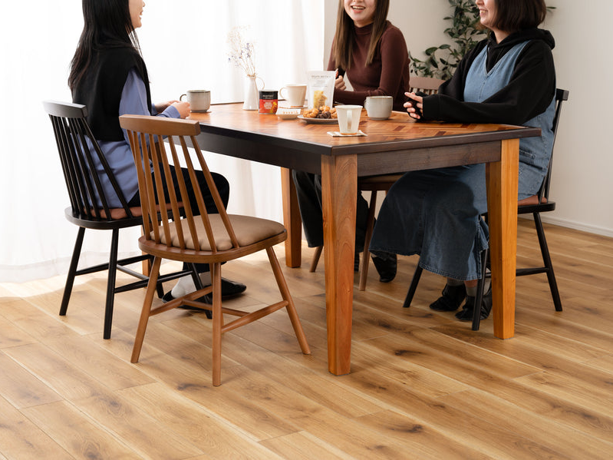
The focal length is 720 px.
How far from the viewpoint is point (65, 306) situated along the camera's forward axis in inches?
107

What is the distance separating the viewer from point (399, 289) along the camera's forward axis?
3.10 m

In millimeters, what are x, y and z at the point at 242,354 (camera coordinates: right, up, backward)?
(-211, -412, -2381)

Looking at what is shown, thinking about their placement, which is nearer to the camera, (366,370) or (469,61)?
(366,370)

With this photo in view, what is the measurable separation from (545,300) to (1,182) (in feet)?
7.83

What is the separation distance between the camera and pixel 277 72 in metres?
4.02

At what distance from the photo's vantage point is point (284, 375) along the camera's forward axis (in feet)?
7.24

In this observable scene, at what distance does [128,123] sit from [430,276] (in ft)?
5.57

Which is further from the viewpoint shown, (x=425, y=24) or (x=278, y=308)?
(x=425, y=24)

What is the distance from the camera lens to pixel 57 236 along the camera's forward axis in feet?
11.0

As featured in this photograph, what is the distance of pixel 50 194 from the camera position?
330cm

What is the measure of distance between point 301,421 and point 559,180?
10.0ft

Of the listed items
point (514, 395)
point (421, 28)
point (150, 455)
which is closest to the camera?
point (150, 455)

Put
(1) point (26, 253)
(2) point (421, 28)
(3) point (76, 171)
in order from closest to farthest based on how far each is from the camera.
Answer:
(3) point (76, 171) < (1) point (26, 253) < (2) point (421, 28)

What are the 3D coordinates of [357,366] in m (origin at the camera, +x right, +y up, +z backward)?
(0.16, -0.43, -2.29)

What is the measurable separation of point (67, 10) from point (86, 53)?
0.89m

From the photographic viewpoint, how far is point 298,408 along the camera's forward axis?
6.55 ft

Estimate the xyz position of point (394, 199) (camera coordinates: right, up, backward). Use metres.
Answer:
(0.33, 0.11, -2.69)

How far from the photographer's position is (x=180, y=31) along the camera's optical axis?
3597 millimetres

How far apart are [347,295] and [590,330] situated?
3.39 ft

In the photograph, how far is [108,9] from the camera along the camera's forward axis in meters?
2.46

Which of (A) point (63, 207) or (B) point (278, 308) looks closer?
(B) point (278, 308)

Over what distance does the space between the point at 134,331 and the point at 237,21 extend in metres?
1.92
